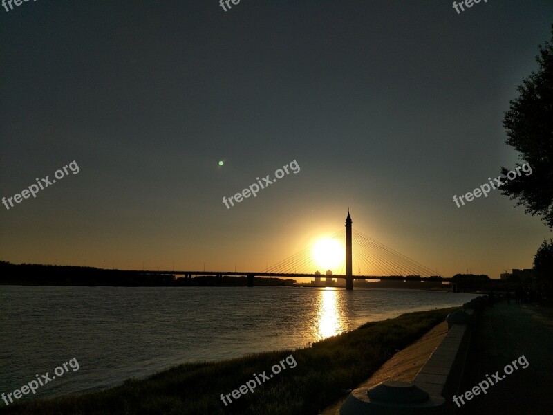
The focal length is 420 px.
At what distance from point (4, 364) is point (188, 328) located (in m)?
17.8

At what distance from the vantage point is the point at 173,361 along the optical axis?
2159 centimetres

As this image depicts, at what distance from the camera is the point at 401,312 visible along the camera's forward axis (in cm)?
5728

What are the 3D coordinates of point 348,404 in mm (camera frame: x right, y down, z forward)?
(815, 2220, 4688)

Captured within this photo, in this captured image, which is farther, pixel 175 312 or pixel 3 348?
pixel 175 312

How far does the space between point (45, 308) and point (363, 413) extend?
70.2 metres

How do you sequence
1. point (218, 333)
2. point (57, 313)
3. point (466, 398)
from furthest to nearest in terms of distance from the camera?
point (57, 313) > point (218, 333) > point (466, 398)

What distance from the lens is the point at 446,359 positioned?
8750 millimetres

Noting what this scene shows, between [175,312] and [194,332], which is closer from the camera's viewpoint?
[194,332]

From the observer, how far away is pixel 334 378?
11711 millimetres

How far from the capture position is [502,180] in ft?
73.0

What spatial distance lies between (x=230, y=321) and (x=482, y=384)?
1490 inches

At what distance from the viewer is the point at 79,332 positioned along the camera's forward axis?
35500 mm

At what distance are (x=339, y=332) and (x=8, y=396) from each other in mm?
24076

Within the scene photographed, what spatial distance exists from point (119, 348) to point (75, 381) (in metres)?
9.44

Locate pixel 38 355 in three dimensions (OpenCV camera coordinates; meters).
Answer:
(-14.00, 8.72, 24.42)

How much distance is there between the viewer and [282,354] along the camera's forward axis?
1806cm

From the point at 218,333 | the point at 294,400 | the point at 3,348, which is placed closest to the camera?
the point at 294,400

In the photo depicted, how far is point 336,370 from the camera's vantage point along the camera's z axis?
1297 centimetres

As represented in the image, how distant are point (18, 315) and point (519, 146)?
56403mm

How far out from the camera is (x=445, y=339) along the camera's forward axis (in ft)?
38.4

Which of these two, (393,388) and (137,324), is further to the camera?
(137,324)

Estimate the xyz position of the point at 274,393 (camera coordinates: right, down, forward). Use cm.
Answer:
(-4, 475, 1059)
